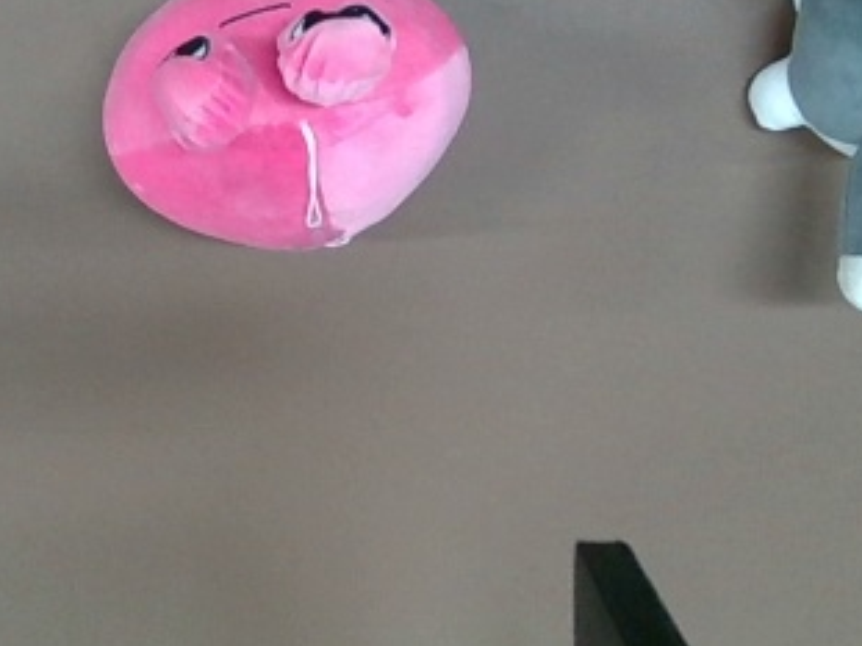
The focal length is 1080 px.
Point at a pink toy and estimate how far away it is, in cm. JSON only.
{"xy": [289, 103], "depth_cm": 48.3}
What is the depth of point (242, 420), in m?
0.67
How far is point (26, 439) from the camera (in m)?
0.68
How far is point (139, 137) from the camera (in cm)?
52.6
